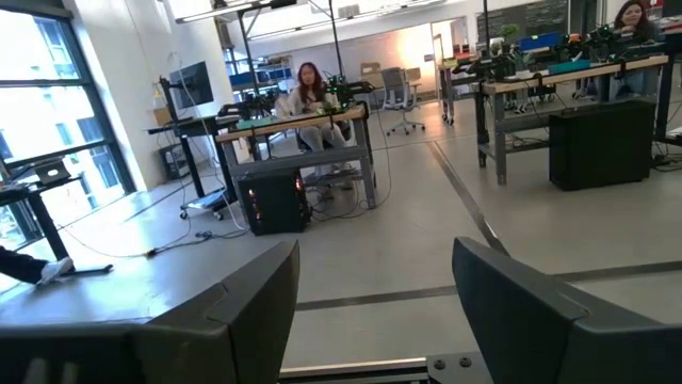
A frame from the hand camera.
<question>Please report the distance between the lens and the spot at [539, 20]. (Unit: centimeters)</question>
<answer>Close to 406.9 centimeters.</answer>
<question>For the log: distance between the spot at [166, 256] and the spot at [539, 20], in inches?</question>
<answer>They're about 185.5 inches apart.</answer>
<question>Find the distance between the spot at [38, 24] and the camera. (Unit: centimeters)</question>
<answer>389.0 centimeters.</answer>
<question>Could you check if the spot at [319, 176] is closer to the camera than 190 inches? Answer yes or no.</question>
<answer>Yes.</answer>
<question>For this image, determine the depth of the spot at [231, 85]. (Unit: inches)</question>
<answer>Approximately 195.4 inches.</answer>
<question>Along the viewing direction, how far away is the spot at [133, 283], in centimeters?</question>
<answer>Depth: 240.6 centimeters.</answer>
